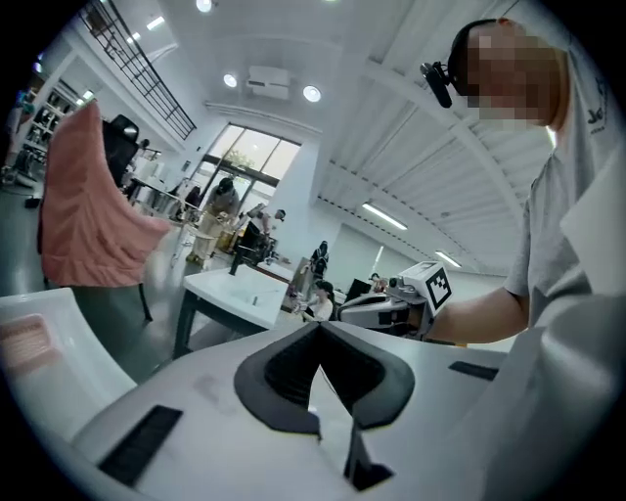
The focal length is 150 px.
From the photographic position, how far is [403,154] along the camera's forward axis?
1.715 meters

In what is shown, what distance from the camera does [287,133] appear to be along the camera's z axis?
476.1 cm

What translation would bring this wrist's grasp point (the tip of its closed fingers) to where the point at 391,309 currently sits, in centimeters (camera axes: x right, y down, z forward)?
(10.2, 4.1, 8.8)

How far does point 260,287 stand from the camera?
893 millimetres

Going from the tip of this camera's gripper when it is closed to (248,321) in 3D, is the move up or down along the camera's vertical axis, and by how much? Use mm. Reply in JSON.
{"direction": "down", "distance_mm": 232}

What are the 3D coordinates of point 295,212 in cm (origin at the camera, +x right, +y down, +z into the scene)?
(-69.8, -106.8, 457.2)

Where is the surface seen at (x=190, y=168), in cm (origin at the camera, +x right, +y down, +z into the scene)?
(-484.5, -295.5, 418.0)

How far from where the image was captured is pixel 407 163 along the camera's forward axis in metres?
1.840

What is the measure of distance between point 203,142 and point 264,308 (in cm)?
719.1

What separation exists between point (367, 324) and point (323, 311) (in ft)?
5.445

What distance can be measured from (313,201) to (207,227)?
10.424 feet

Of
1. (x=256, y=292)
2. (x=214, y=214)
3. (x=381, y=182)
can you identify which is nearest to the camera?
(x=256, y=292)

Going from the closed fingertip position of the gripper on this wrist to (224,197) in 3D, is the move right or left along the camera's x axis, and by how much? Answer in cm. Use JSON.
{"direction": "left", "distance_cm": 128.7}

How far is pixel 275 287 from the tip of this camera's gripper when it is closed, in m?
0.990

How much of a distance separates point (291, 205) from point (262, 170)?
1876 mm

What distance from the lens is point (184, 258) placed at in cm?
185.4

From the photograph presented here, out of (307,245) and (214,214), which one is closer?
(214,214)

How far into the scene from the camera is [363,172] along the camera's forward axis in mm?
2533

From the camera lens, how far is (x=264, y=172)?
4.813 m

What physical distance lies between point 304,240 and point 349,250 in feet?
4.931

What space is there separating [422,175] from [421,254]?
4158 millimetres

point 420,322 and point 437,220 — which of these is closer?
point 420,322

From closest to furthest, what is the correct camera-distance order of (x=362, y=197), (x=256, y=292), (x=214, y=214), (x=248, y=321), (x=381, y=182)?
(x=248, y=321), (x=256, y=292), (x=214, y=214), (x=381, y=182), (x=362, y=197)

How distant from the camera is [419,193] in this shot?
90.00 inches

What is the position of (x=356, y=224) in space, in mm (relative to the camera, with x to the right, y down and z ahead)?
(1282, -733, 4803)

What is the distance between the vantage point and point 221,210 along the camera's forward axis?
1.883 metres

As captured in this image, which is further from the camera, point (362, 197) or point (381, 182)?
point (362, 197)
